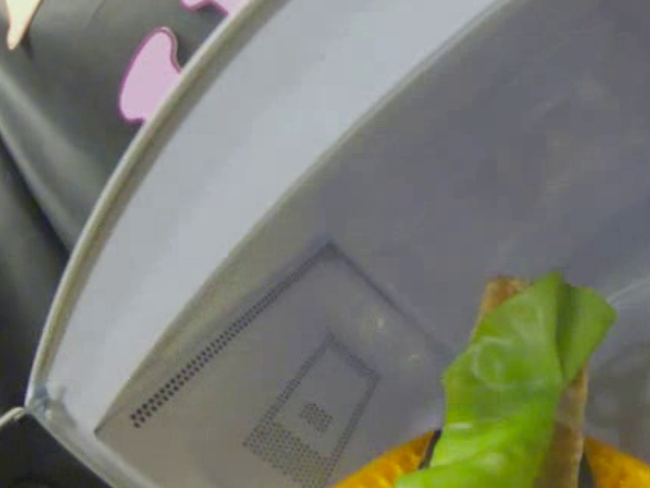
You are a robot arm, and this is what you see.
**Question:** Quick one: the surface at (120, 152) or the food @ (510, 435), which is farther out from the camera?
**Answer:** My answer is the surface at (120, 152).

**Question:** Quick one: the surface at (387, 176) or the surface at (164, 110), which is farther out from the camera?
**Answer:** My answer is the surface at (387, 176).

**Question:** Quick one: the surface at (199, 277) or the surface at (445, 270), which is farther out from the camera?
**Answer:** My answer is the surface at (445, 270).

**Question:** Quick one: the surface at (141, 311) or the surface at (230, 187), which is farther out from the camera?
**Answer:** My answer is the surface at (141, 311).

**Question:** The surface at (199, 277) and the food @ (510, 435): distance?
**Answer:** The distance is about 7.6 centimeters.

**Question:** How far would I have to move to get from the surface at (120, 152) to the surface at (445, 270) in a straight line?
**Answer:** Approximately 51.6 centimeters.

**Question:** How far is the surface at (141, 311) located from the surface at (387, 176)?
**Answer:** Close to 27.2 centimeters.

